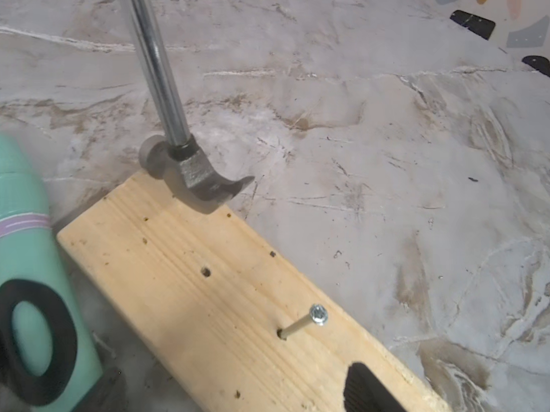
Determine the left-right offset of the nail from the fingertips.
3 cm right

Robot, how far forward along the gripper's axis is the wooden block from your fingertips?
7 cm

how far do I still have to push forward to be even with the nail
5 cm

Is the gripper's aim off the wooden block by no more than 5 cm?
yes

